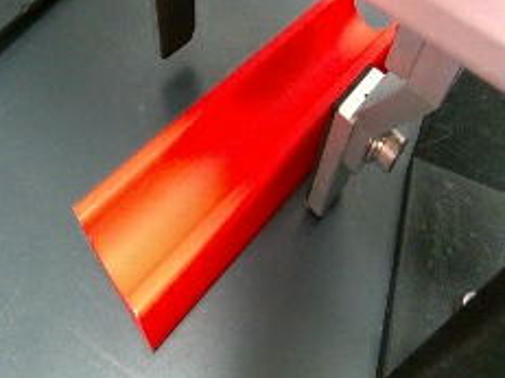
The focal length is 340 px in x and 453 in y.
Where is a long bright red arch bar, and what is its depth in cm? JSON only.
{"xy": [171, 219], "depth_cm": 11.8}
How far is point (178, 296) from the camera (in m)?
0.105
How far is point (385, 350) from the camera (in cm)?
10.4
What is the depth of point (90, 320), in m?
0.116
